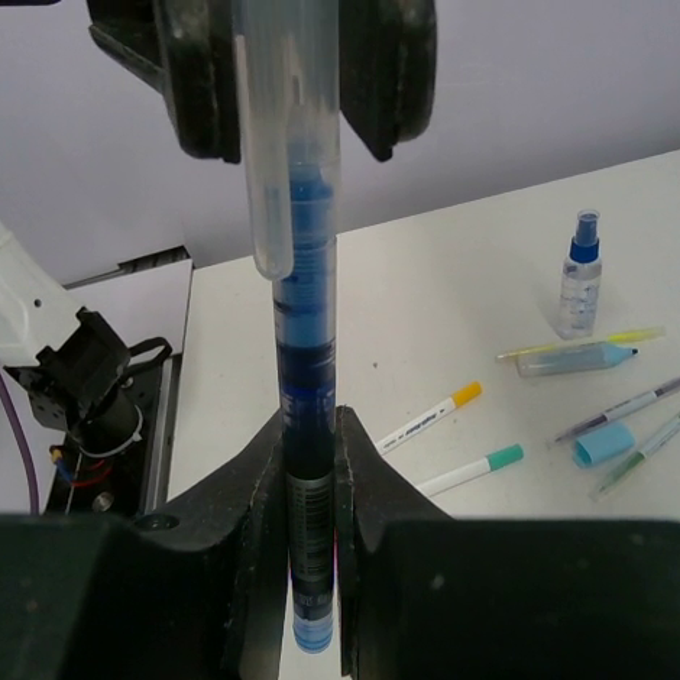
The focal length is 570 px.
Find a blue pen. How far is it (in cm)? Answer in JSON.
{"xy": [599, 355], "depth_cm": 50.7}
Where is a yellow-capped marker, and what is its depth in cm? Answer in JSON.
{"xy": [462, 397], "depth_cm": 51.0}
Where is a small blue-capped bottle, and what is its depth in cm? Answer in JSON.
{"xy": [583, 264], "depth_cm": 47.7}
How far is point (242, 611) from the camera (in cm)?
6.5
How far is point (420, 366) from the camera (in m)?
0.56
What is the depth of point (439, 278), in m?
0.64
